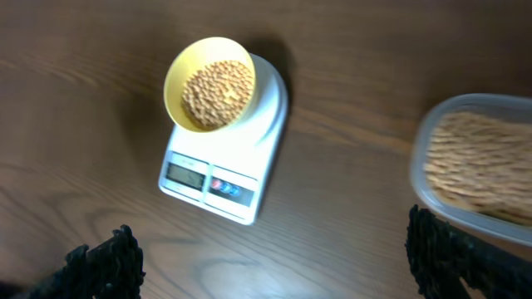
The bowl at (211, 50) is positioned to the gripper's left.
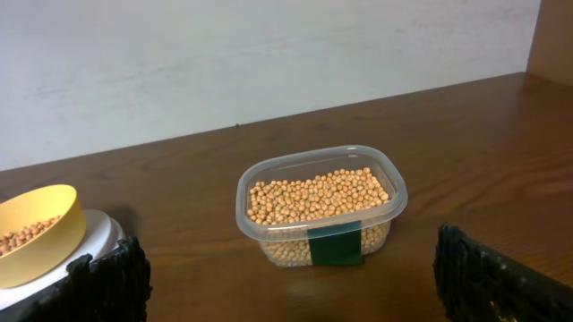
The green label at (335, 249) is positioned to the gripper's right.
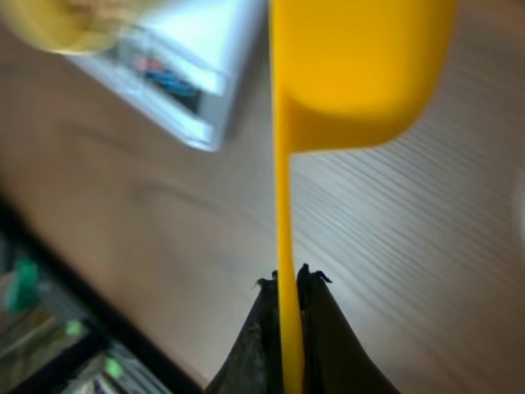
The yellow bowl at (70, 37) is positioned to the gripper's left.
